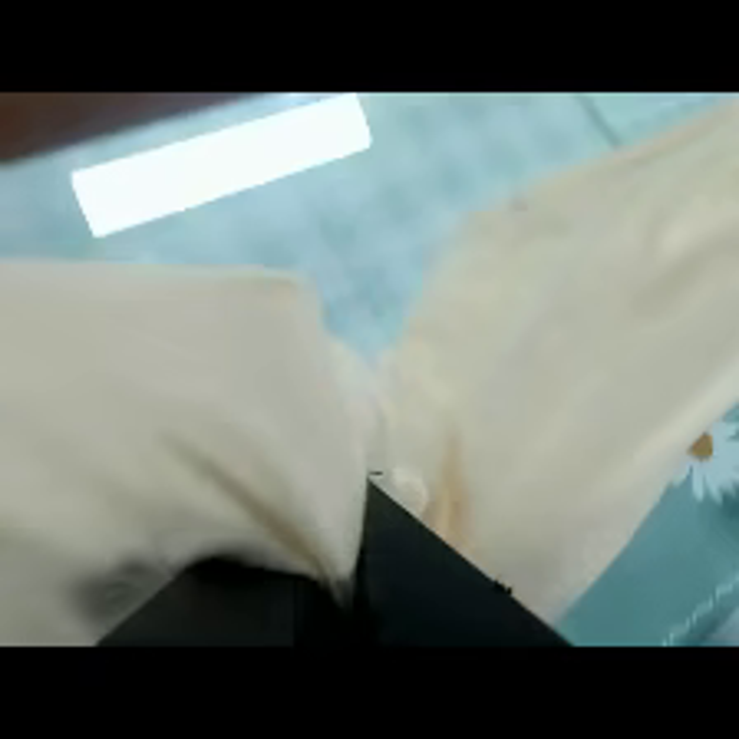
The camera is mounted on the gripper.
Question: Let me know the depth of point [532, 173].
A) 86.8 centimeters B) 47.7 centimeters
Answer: A

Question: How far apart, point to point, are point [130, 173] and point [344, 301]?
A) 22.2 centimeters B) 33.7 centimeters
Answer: A

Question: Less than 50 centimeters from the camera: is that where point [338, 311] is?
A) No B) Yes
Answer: A

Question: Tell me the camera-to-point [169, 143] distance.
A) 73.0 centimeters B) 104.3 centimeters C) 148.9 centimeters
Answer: A

